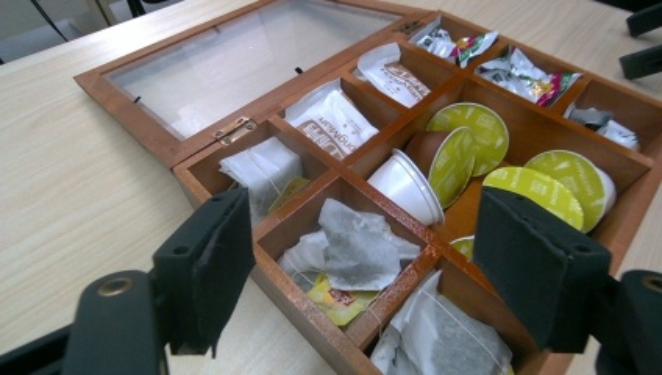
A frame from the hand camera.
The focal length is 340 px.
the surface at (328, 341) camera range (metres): 0.131
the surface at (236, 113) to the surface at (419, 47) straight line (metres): 0.146
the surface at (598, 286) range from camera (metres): 0.064
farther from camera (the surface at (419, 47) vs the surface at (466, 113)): surface at (419, 47)
